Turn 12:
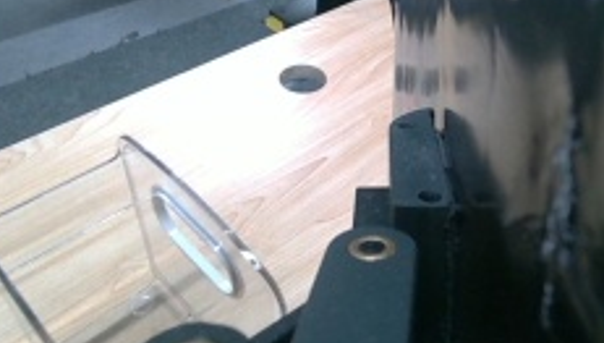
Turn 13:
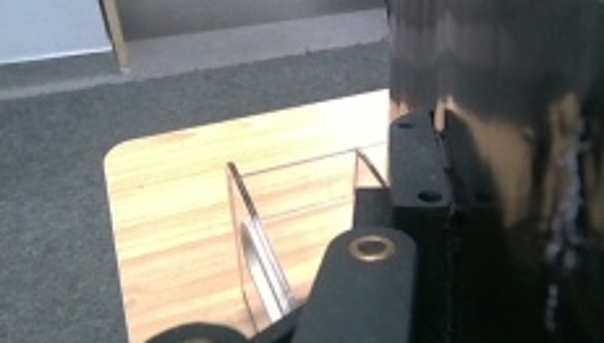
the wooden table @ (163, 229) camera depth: 47.0 cm
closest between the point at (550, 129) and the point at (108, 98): the point at (550, 129)
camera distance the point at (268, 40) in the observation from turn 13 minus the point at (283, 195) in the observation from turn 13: 138.0 cm
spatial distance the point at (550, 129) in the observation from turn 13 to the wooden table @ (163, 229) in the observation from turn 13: 43.2 cm
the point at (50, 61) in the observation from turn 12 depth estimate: 160.5 cm
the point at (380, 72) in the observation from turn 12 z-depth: 61.1 cm
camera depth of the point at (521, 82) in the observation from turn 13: 7.1 cm
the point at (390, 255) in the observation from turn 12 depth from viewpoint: 7.2 cm
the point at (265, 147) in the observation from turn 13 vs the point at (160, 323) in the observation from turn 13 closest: the point at (160, 323) in the observation from turn 13
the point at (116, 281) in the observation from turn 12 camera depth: 43.1 cm
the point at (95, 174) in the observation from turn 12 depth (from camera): 34.5 cm
